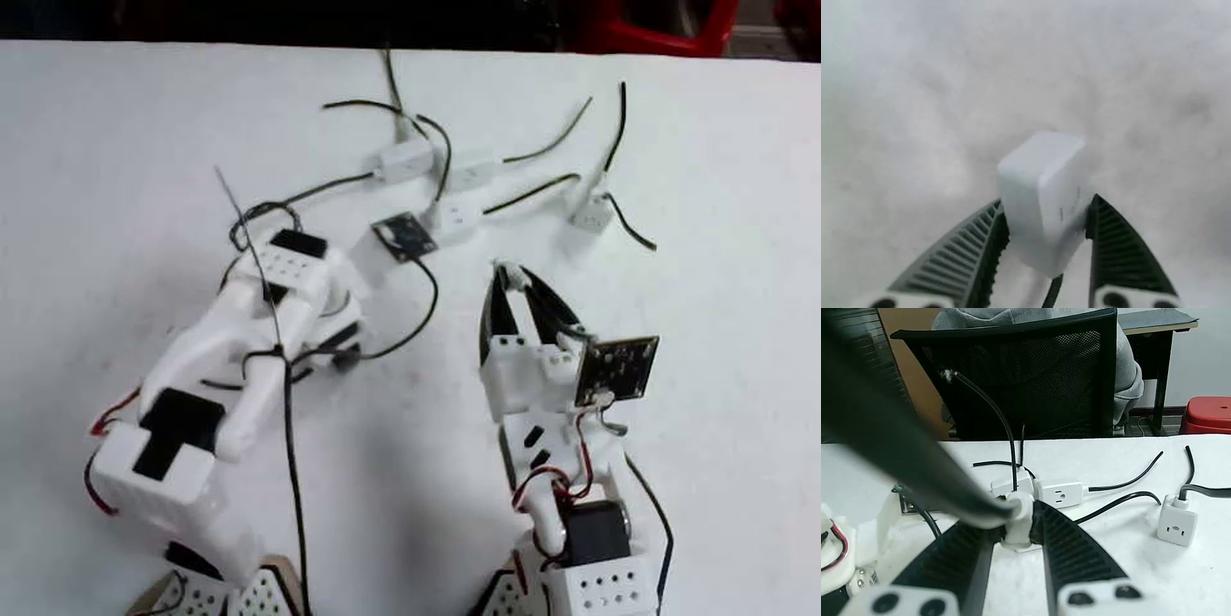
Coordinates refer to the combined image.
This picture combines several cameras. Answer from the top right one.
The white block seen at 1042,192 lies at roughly 9.6 cm from the camera.
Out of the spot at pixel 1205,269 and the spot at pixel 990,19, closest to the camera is the spot at pixel 990,19.
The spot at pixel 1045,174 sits 9.6 cm from the camera.
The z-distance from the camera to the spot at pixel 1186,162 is 11.4 cm.
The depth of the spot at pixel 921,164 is 11.3 cm.
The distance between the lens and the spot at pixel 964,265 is 9.1 cm.
